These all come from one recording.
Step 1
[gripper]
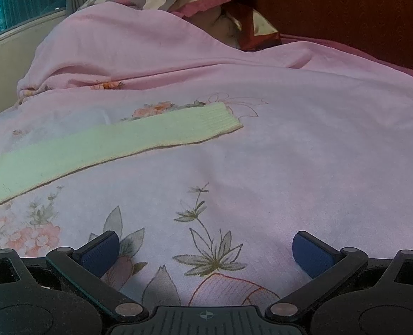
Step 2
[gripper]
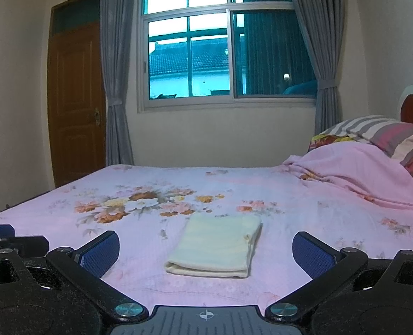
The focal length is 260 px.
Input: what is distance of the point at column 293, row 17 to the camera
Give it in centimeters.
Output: approx. 203.1 centimeters
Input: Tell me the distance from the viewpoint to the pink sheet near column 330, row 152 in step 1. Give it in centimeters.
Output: approx. 19.9 centimeters
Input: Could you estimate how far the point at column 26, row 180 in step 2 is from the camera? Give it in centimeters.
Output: approx. 242.6 centimeters
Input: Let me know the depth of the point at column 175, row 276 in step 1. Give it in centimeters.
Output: approx. 12.7 centimeters
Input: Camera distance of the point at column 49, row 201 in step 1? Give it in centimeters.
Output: approx. 20.0 centimeters
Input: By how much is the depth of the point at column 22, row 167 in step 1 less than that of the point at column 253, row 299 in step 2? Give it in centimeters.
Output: 16.2 centimeters
